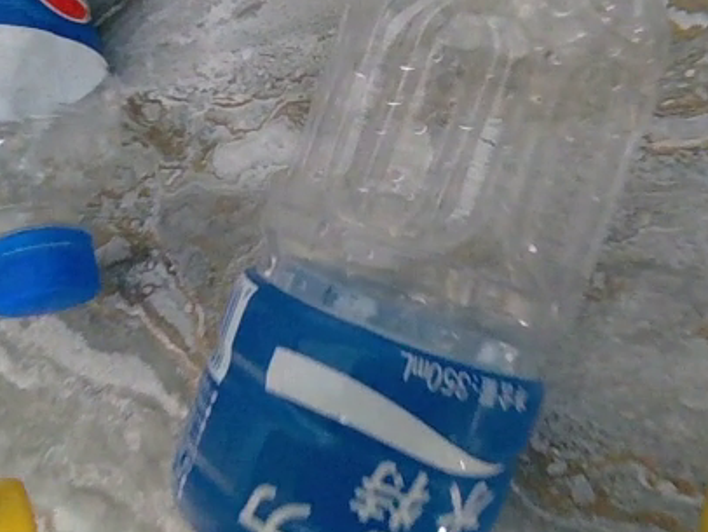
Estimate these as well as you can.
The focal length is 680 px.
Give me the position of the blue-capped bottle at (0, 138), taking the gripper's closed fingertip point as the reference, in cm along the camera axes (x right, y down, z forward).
(-10.2, -6.7, 9.5)
